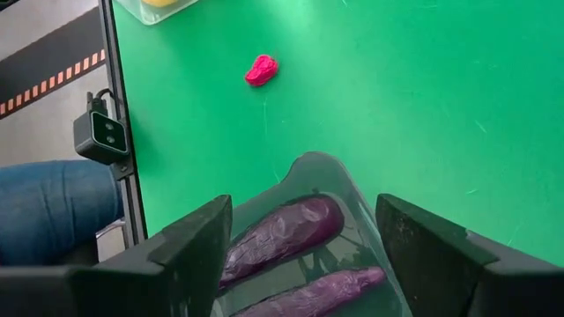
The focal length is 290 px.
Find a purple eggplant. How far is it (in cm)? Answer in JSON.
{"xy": [304, 224], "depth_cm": 24.1}
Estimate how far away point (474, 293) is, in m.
0.061
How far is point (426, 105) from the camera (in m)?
0.271
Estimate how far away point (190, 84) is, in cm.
37.3
